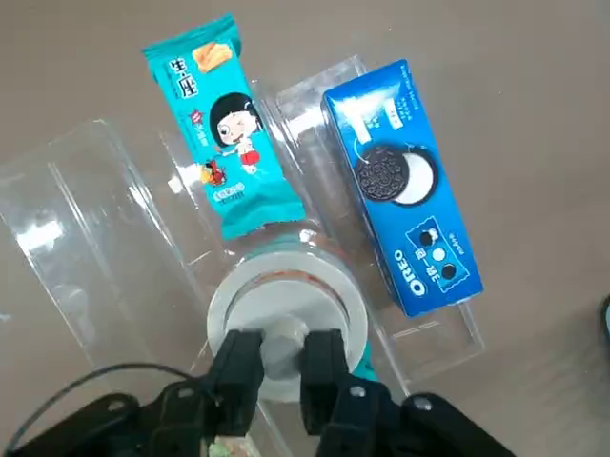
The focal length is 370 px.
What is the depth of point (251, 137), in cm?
21.1
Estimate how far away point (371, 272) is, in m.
0.35
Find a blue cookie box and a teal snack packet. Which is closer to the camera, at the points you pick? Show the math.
Blue cookie box: pixel (424, 252), depth ≈ 26.4 cm
Teal snack packet: pixel (195, 67), depth ≈ 20.7 cm
Comparison: 20.7 < 26.4
Answer: teal snack packet
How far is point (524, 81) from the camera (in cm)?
33.2
